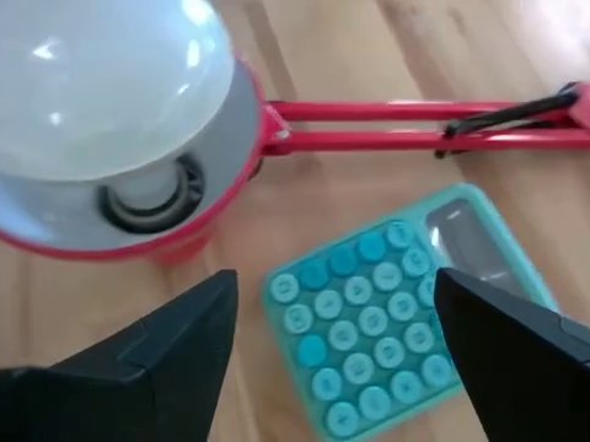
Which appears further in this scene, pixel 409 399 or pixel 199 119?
pixel 409 399

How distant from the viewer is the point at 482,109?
269 mm

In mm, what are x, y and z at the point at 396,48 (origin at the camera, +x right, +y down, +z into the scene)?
(83, -141, 323)

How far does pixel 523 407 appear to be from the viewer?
2.83 inches

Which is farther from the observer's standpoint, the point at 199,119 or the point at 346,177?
the point at 346,177

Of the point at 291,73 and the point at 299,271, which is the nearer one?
the point at 299,271

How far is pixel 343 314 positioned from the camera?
0.782 feet

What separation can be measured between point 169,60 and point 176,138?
2.5 centimetres

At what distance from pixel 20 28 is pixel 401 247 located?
0.671ft

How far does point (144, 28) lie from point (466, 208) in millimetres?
205

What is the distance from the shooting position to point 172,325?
7.2 cm

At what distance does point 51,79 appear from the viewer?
123 millimetres

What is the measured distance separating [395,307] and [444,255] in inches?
1.79

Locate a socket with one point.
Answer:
(148,195)

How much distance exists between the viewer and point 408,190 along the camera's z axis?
0.28 m

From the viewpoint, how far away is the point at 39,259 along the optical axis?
0.29 metres

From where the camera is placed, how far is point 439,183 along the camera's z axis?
11.03 inches

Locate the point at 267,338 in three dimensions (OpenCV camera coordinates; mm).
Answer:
(-17, 75, 255)
